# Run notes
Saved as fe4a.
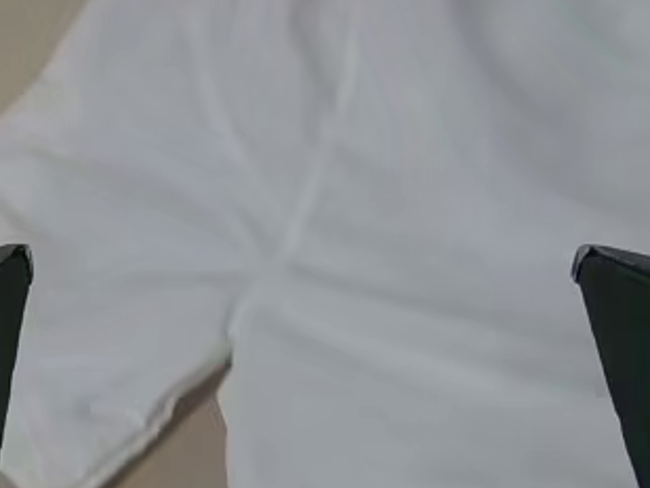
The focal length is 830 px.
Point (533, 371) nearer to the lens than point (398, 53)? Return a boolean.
True
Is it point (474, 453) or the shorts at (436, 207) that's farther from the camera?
shorts at (436, 207)
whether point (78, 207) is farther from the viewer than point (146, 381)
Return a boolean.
True
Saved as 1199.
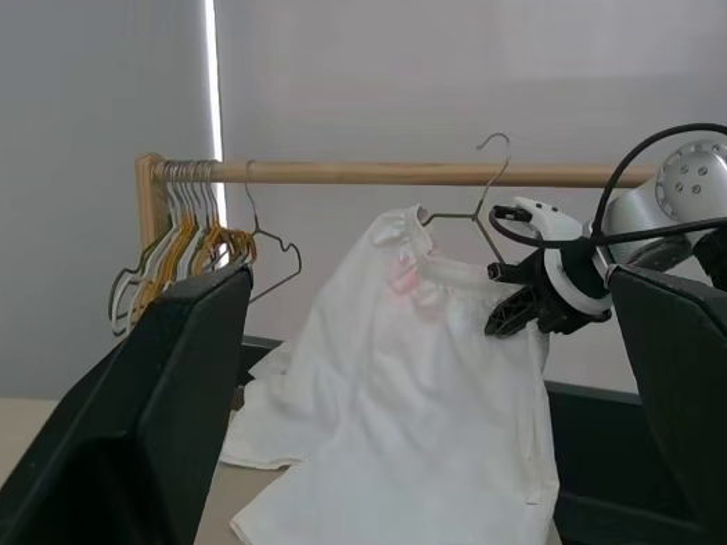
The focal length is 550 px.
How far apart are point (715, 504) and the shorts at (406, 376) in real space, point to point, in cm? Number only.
49.6
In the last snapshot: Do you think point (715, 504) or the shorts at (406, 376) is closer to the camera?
point (715, 504)
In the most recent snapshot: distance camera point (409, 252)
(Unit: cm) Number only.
61.4
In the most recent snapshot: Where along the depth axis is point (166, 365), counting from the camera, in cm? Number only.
6.8
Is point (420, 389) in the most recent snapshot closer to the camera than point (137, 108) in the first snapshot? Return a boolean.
False
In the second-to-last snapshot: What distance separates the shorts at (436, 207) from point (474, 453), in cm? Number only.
9.0
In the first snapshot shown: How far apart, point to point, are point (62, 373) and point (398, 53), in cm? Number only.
19.3
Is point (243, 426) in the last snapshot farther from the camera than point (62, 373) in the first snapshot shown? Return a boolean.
True
